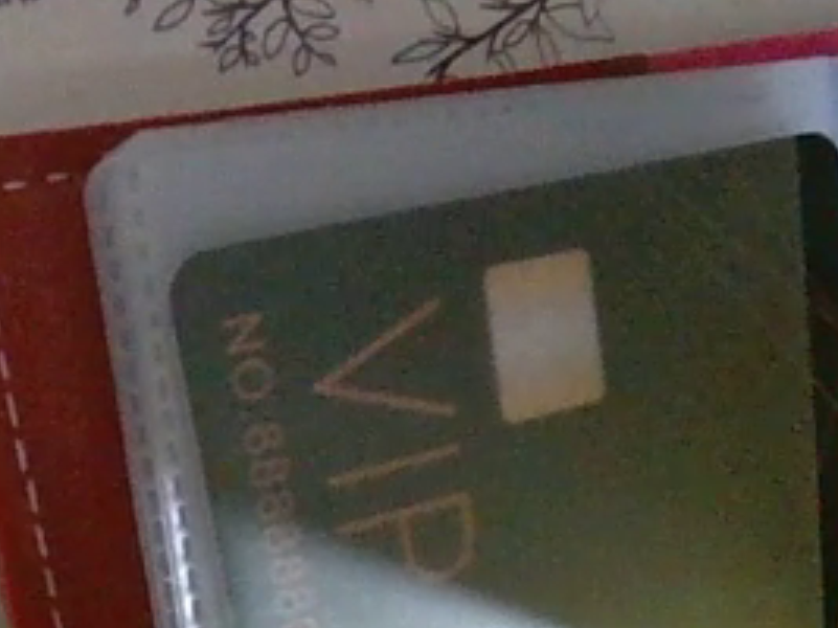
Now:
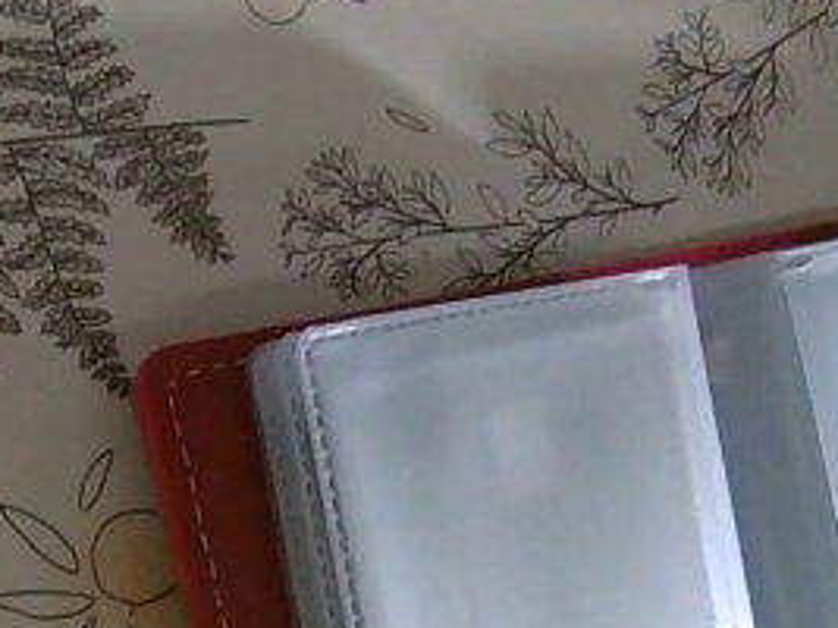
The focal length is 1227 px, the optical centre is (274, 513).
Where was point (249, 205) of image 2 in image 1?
out of view
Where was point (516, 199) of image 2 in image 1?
out of view
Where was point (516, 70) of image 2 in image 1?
out of view
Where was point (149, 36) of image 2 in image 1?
out of view
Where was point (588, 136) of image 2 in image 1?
out of view
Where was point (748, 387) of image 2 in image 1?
out of view
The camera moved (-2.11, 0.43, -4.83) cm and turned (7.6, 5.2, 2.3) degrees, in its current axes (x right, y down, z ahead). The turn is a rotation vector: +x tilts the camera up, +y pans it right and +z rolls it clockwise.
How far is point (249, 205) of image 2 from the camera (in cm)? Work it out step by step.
In image 1: out of view, so can't triangulate
Depth by eye ≈ 13.7 cm
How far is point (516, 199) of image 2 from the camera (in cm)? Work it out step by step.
In image 1: out of view, so can't triangulate
Depth by eye ≈ 15.3 cm
